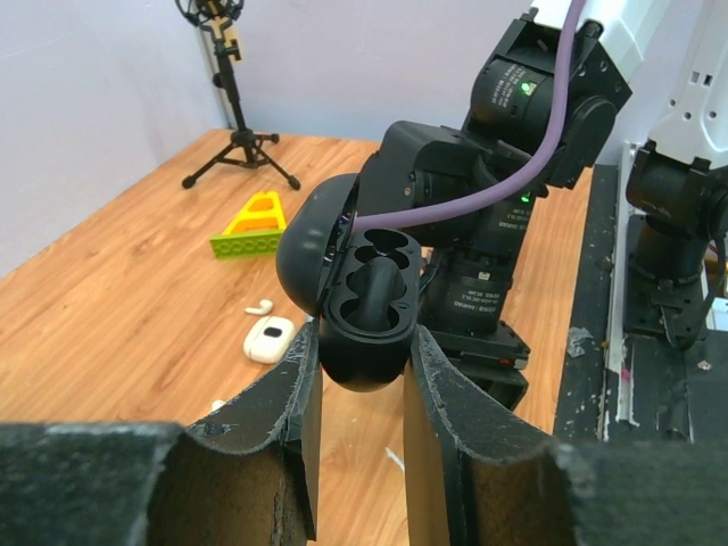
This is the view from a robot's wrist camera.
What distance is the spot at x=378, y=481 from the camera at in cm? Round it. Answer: 38
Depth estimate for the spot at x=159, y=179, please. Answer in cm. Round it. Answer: 83
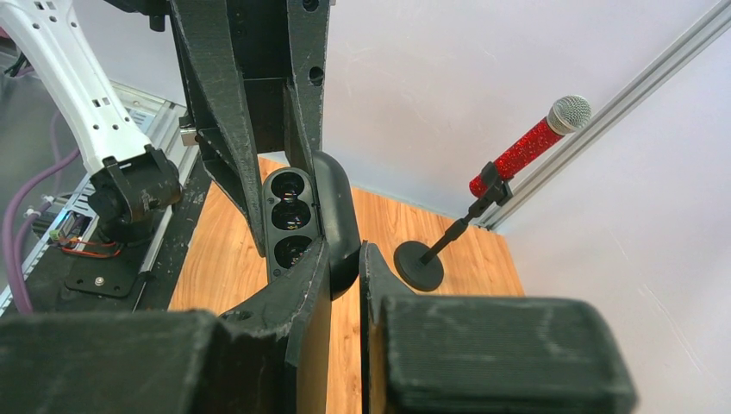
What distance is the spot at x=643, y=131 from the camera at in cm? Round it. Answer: 69
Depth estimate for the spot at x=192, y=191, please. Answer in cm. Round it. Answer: 61
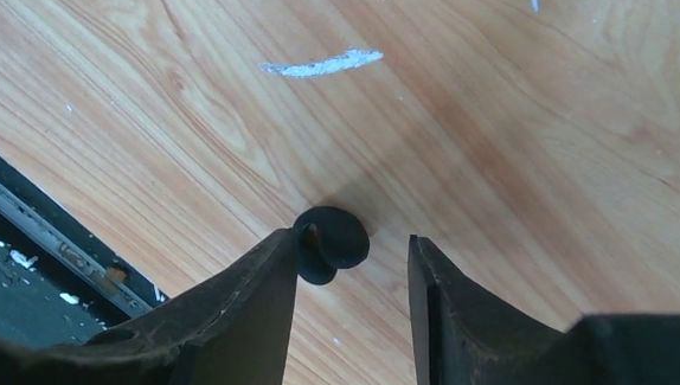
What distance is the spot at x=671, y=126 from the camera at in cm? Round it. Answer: 12
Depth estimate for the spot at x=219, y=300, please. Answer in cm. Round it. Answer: 9
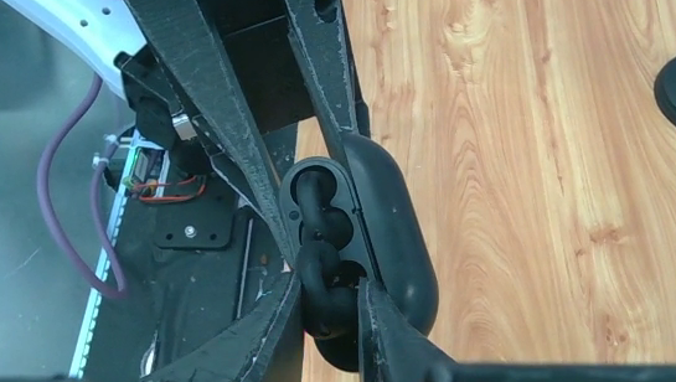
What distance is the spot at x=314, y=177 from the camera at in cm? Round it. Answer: 16
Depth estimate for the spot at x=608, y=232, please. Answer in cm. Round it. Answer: 46
